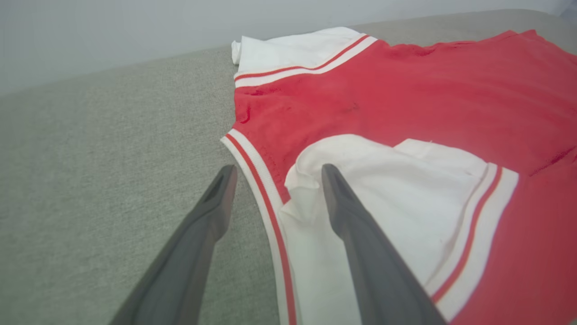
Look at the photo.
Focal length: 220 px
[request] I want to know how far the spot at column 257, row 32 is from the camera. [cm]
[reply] Somewhere near 43.3 centimeters.
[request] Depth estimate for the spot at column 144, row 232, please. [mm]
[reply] 131 millimeters from the camera.
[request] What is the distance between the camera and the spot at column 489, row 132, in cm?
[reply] About 18.1 centimeters.
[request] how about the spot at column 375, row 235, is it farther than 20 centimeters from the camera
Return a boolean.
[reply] false
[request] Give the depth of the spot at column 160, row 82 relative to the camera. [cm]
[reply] It's roughly 22.6 centimeters from the lens.
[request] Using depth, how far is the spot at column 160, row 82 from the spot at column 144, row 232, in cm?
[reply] It's about 16.2 centimeters.
